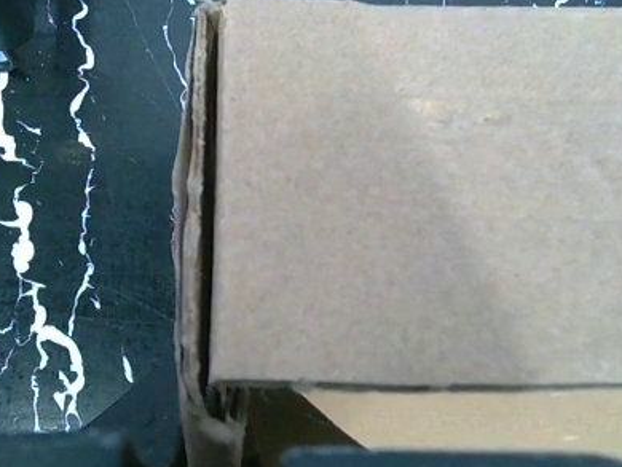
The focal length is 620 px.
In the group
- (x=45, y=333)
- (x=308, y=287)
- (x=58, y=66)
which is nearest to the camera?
(x=308, y=287)

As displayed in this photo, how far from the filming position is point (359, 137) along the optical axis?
0.071m

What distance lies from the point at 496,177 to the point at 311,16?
0.032m

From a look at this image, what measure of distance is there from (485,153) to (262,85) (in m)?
0.027

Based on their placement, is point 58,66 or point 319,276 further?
point 58,66

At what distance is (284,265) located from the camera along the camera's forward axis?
62mm

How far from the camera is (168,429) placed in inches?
2.64

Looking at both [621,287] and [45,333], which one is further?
[45,333]

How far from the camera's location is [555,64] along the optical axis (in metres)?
0.082

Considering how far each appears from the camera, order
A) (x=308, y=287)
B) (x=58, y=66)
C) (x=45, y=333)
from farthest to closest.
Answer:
1. (x=58, y=66)
2. (x=45, y=333)
3. (x=308, y=287)

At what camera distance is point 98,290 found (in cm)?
22.7

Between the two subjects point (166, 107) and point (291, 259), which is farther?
point (166, 107)

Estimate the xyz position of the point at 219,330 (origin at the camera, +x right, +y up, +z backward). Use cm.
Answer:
(-0.9, -0.9, -5.8)

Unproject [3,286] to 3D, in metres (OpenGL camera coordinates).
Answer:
(-0.116, -0.020, -0.223)

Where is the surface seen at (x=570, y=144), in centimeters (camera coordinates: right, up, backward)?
(2.9, 1.0, -7.5)

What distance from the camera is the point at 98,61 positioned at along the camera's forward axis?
25.2 cm

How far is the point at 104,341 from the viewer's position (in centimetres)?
22.3

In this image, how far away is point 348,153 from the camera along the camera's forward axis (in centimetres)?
7.0

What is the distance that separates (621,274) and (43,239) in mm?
211

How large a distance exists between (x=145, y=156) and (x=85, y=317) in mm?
68

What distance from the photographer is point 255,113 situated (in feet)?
0.235

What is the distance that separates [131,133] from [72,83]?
0.033 metres
